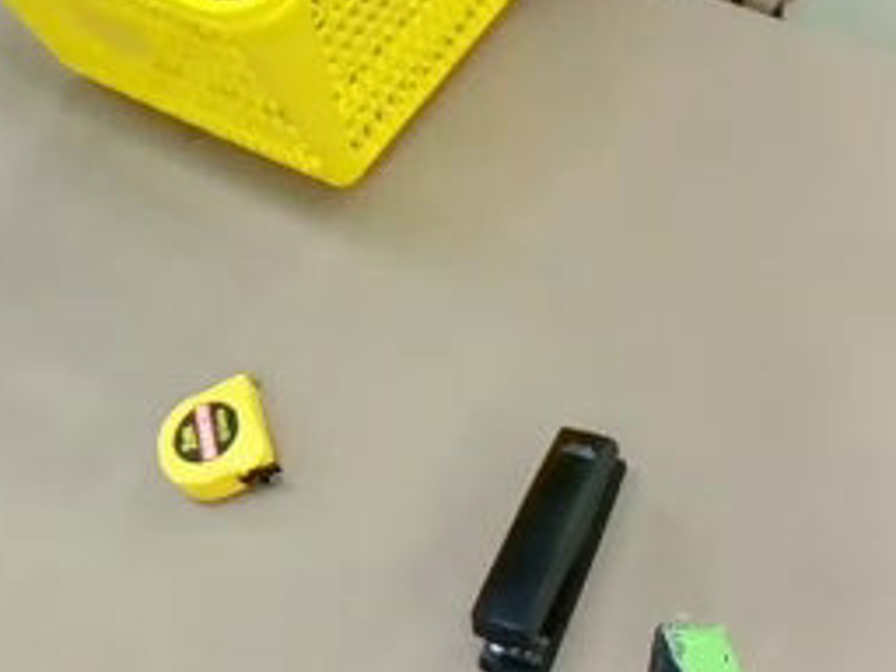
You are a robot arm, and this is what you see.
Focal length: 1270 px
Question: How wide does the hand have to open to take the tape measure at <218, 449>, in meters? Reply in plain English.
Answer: Edge to edge, the tape measure at <218, 449> spans 0.060 m.

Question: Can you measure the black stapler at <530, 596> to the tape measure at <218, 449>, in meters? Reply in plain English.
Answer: The segment joining the black stapler at <530, 596> and the tape measure at <218, 449> has a length of 0.192 m.

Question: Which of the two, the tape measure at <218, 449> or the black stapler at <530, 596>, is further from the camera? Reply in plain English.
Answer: For the tape measure at <218, 449> versus the black stapler at <530, 596>, the deeper object is the tape measure.

